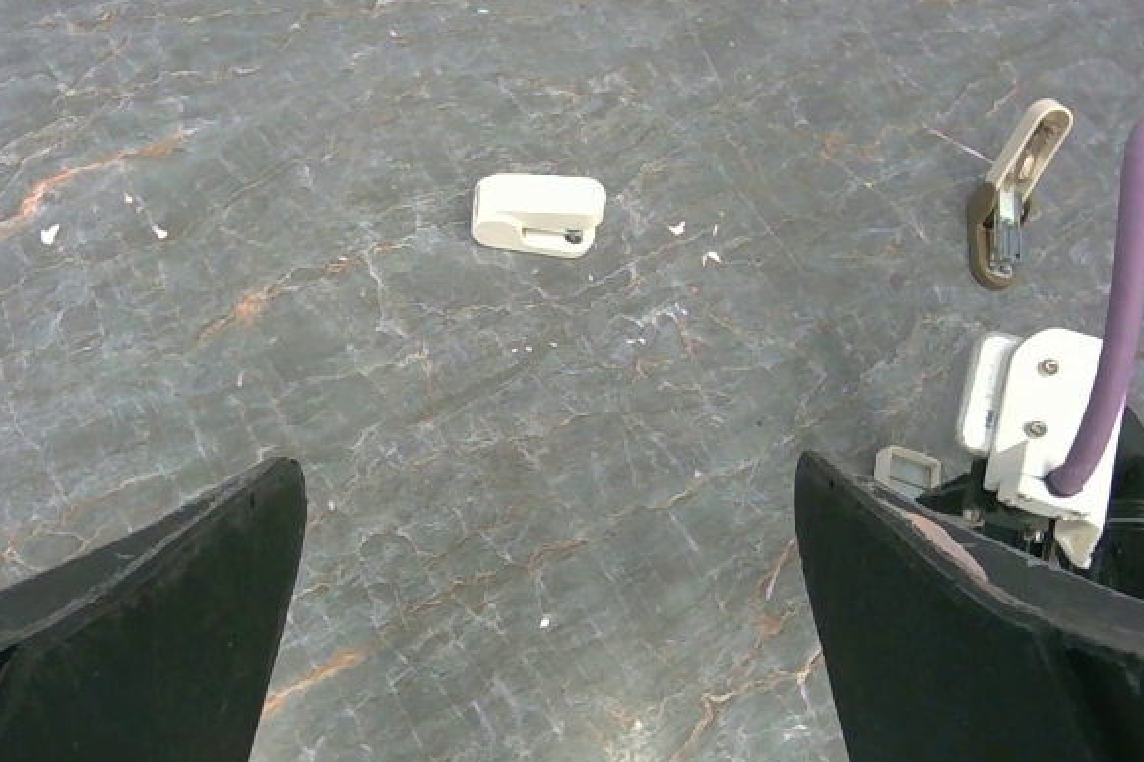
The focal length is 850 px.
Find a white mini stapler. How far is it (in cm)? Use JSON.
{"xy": [534, 207], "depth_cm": 42.2}
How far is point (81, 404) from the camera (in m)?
0.365
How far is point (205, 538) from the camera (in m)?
0.106
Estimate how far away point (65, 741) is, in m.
0.076
